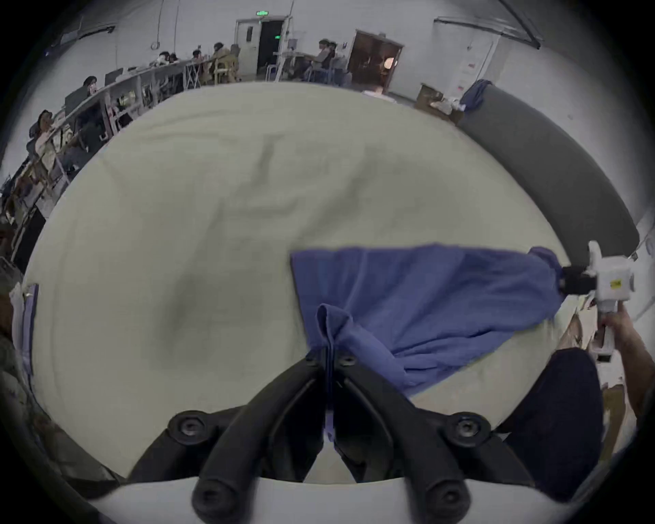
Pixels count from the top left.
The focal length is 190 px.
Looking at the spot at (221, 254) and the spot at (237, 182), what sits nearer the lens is the spot at (221, 254).
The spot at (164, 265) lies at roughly 0.148 metres from the camera.
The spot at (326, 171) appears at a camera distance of 0.267 metres.
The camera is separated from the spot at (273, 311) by 0.151 metres.
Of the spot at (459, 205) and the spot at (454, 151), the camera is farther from the spot at (454, 151).
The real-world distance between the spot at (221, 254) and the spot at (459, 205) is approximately 0.394 metres.
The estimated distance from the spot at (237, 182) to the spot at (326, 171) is 0.128 metres.
